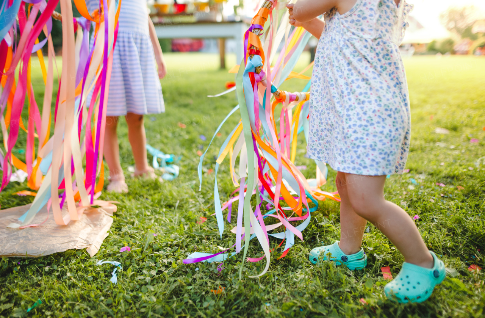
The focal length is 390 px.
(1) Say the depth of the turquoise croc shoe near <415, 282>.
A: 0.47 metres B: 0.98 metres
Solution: B
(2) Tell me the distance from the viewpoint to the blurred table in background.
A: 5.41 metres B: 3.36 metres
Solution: B
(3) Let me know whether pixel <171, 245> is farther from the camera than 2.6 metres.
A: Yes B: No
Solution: B
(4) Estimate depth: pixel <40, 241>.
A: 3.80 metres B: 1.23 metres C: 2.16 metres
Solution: B
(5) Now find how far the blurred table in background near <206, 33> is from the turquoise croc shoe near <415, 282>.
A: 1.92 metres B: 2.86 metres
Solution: B
